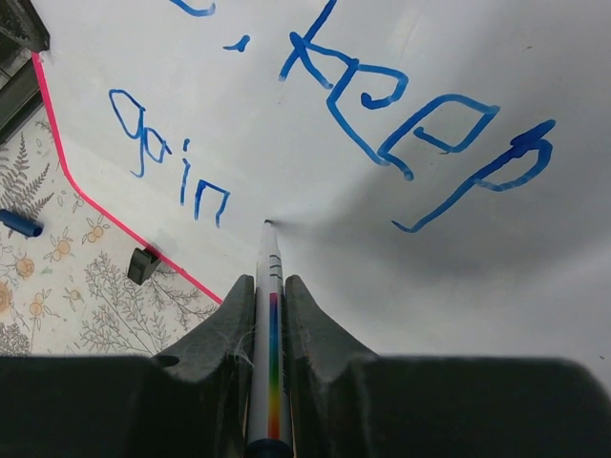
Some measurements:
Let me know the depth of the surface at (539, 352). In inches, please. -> 6.3 inches
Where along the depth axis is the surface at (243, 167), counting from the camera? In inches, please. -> 7.3 inches
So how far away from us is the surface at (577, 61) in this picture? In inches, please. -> 4.0 inches
